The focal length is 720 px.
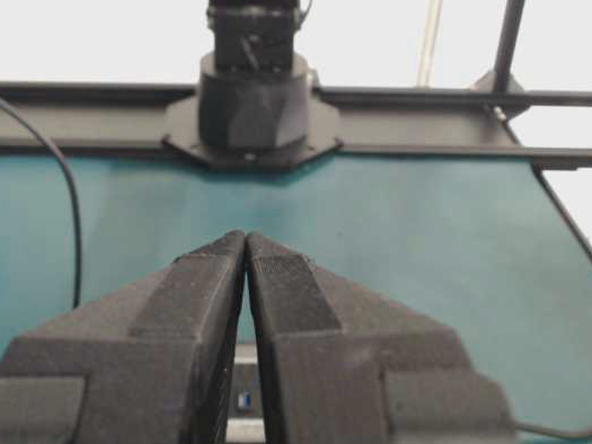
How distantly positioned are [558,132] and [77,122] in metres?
0.577

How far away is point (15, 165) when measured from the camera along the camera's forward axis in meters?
0.745

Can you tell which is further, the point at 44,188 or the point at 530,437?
the point at 44,188

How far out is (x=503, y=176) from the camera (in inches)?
30.55

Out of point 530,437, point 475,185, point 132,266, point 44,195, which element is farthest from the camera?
point 475,185

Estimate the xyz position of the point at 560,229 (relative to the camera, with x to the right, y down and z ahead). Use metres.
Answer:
(0.251, 0.007, 0.690)

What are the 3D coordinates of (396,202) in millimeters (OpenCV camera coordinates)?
(100, -20, 720)

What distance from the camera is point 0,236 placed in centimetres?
63.4

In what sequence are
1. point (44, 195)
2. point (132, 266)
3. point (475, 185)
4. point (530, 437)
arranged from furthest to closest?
point (475, 185) → point (44, 195) → point (132, 266) → point (530, 437)

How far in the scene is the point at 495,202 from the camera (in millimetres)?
730

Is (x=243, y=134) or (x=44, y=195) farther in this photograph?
(x=243, y=134)

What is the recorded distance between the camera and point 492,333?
560mm

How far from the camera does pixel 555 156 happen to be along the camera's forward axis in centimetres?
80.5

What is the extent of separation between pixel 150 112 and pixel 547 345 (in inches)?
21.14

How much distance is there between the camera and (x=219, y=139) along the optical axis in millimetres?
767

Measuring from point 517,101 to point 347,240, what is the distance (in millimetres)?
400

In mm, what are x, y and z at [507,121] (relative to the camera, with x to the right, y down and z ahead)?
(261, -125, 894)

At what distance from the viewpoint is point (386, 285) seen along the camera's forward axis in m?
0.603

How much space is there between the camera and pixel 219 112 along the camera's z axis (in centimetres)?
75.0

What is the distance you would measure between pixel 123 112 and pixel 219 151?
175 millimetres

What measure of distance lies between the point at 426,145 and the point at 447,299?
27.0 cm

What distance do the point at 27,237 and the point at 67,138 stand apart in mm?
195

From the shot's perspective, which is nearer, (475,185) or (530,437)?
(530,437)
